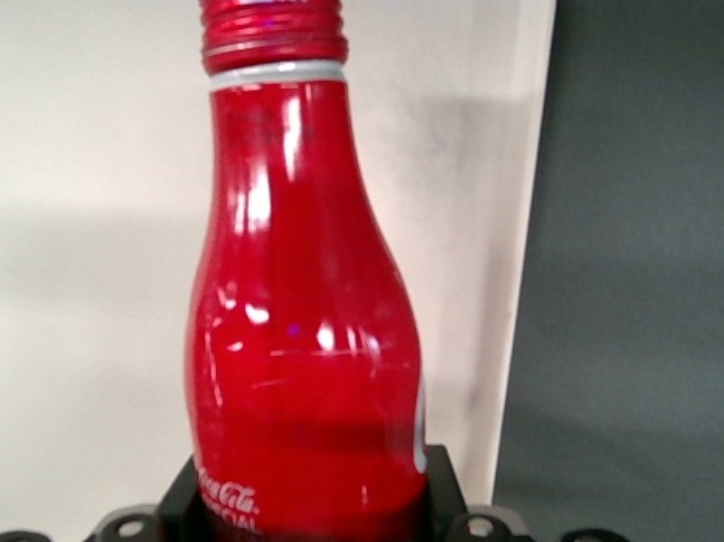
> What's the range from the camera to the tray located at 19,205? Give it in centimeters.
~22.9 cm
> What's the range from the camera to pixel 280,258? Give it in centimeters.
~9.6 cm
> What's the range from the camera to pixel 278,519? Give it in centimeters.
~10.3 cm
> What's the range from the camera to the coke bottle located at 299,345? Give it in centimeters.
~9.6 cm
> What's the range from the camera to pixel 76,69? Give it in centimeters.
~21.9 cm
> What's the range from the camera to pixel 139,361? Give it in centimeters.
~23.2 cm
